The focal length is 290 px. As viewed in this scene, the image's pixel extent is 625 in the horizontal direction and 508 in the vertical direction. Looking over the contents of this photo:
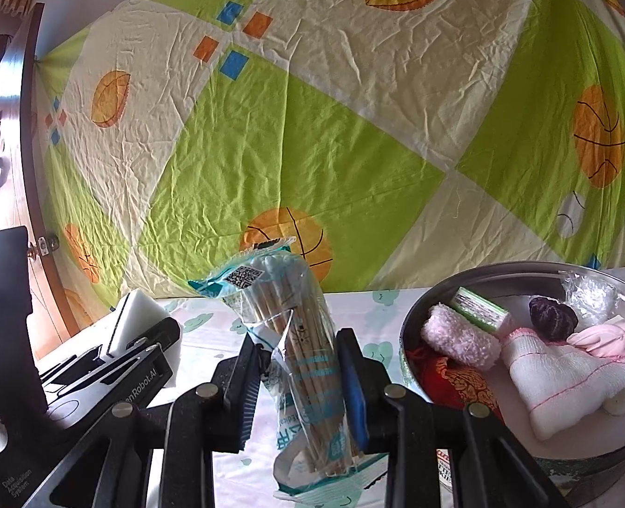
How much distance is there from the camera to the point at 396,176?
34.7cm

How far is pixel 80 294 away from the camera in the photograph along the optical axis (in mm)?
677

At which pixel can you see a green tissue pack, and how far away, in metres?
(481,309), 0.231 metres

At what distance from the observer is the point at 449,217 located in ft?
1.195

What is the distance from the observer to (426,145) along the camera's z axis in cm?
32.3

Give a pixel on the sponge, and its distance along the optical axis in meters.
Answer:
(135, 319), 0.163 meters

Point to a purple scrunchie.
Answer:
(550, 311)

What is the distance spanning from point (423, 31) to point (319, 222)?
30.7 centimetres

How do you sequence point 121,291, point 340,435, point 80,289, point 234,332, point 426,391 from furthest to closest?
point 80,289
point 121,291
point 234,332
point 426,391
point 340,435

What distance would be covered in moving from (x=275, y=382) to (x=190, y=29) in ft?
1.675

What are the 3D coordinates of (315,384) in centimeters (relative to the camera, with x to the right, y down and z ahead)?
(0.1, 4.6, 9.4)

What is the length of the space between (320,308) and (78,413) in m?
0.109

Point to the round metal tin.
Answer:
[619,452]

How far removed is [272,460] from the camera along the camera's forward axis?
174 mm

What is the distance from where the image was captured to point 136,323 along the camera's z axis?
16.3 cm

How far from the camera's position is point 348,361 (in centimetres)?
9.5

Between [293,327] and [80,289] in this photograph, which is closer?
[293,327]

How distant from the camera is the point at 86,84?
40.2cm

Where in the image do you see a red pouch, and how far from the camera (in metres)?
(443, 379), 0.154 metres

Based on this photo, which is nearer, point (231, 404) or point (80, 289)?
point (231, 404)

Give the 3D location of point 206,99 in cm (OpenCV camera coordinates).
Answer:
(-15.5, -23.4, 36.3)

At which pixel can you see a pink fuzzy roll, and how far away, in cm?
(457, 337), 19.1 cm

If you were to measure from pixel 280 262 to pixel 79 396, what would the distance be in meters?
0.111
